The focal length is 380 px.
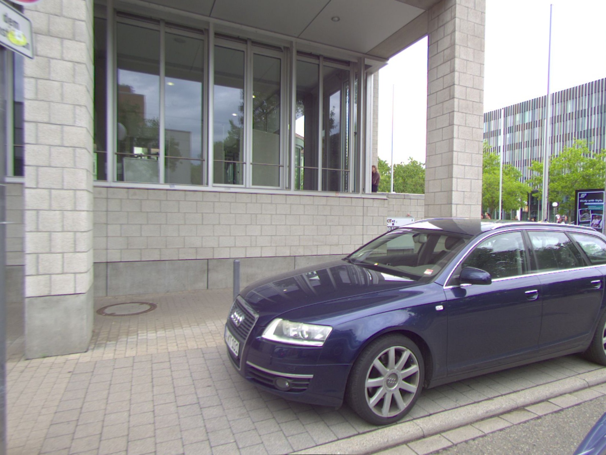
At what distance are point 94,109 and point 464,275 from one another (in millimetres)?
5039

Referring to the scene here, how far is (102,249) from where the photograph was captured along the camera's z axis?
20.4 ft

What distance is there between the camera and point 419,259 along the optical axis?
479 cm

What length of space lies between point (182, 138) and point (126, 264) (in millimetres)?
3050

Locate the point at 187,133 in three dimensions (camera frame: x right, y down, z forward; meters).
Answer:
(-2.47, -1.95, 8.18)

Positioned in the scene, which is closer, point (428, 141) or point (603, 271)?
point (603, 271)

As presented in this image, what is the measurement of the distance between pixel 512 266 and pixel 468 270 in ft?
1.94

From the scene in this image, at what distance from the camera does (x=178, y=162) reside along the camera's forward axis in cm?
821

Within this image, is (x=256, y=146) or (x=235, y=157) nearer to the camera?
(x=235, y=157)

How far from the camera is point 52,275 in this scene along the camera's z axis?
12.3 ft

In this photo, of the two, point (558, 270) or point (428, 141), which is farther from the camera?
point (428, 141)

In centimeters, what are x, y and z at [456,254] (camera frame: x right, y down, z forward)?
(131, 22, 317)

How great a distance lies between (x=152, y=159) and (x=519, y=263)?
6703mm

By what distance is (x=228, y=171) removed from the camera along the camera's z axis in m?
7.59

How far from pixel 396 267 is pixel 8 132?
3.87m

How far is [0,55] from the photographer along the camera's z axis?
2024mm

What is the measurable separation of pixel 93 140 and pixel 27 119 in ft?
2.47

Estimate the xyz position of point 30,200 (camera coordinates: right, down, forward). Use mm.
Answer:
(-2572, -249, 3666)

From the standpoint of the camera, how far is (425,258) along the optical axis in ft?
15.7

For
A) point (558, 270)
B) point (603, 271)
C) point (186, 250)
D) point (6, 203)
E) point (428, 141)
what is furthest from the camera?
point (186, 250)

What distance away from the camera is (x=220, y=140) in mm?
8145

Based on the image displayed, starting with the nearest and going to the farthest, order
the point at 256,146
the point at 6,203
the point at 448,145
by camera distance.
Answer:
the point at 6,203
the point at 448,145
the point at 256,146

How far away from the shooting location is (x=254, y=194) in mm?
7210
